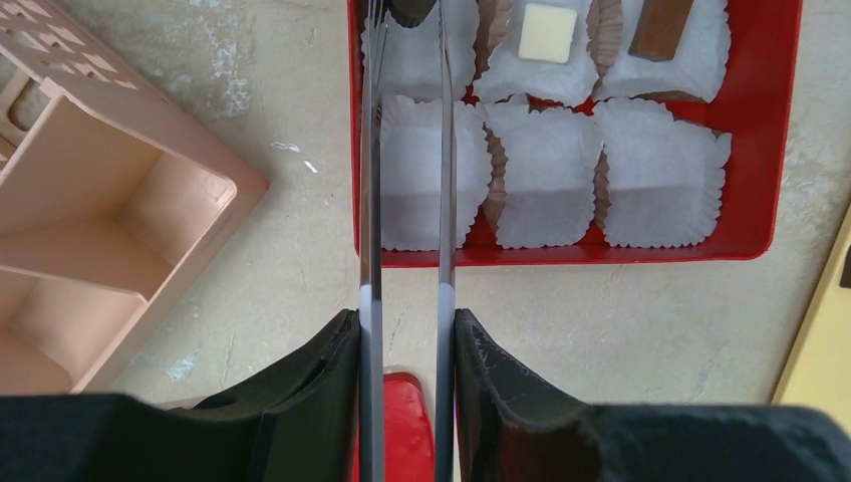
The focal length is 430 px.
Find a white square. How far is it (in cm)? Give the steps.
Location: (546, 33)
Endpoints: (522, 30), (572, 37)
Apparent size = sqrt((572 - 522)^2 + (37 - 30)^2) = 50 px
True size: about 2.7 cm
Distance from the camera = focal length * true size / apparent size = 430 * 2.7 / 50 = 23.2 cm
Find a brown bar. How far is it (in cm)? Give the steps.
Location: (663, 29)
Endpoints: (638, 20), (681, 33)
Apparent size = sqrt((681 - 638)^2 + (33 - 20)^2) = 45 px
True size: about 2.4 cm
Distance from the camera = focal length * true size / apparent size = 430 * 2.4 / 45 = 22.9 cm
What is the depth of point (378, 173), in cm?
14.6
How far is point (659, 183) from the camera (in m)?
0.251
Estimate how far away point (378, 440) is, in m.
0.125
